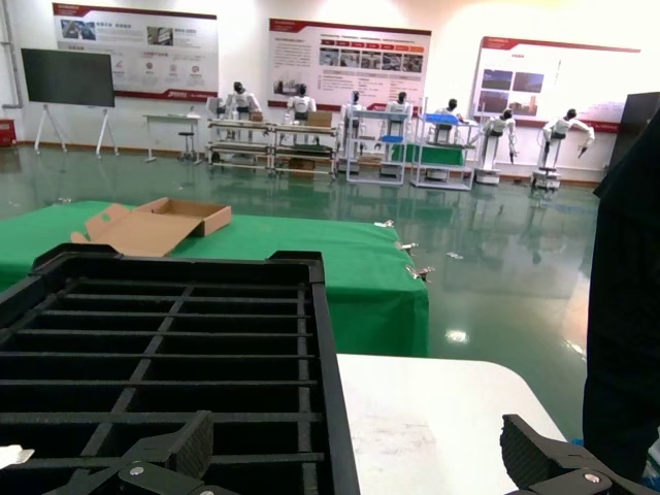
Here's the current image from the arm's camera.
I'd like the distance from the camera to the container at pixel (207, 341). Use a full sentence.
The camera depth at the container at pixel (207, 341) is 0.40 m.
